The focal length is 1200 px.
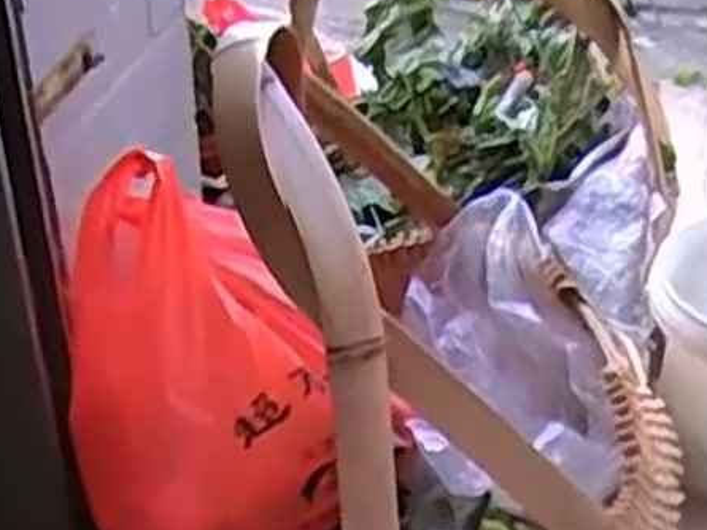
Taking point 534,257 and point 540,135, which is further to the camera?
point 540,135

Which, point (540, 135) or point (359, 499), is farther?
point (540, 135)

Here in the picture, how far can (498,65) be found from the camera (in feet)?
4.137

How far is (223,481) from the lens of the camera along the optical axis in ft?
2.676

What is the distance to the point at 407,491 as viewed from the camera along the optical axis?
92.1cm

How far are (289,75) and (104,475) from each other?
0.306 metres

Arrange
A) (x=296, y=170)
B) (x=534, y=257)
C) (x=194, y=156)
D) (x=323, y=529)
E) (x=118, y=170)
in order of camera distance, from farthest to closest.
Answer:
(x=194, y=156) → (x=534, y=257) → (x=323, y=529) → (x=118, y=170) → (x=296, y=170)

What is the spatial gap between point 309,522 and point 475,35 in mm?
610

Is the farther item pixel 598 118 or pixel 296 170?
pixel 598 118

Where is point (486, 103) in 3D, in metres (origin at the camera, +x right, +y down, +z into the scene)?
(0.132, -0.159, 1.185)

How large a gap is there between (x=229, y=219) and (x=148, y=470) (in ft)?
0.599

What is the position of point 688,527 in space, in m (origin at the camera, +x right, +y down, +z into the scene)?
(0.277, 0.217, 0.972)

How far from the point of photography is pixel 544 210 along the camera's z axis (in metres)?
1.105

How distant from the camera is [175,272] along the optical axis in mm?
769

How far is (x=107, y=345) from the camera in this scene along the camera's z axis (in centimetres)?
79.4

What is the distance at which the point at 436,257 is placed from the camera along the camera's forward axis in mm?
951

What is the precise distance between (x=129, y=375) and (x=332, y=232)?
9.17 inches

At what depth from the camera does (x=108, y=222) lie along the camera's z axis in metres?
0.813

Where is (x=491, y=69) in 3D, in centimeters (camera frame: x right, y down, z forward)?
(14.5, -20.5, 126.1)

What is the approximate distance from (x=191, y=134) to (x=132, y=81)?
13.4 cm

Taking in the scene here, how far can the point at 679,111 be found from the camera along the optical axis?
5.879ft

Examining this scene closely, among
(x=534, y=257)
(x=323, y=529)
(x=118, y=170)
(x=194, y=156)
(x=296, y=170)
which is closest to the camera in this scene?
(x=296, y=170)

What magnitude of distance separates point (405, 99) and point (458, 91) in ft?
0.177
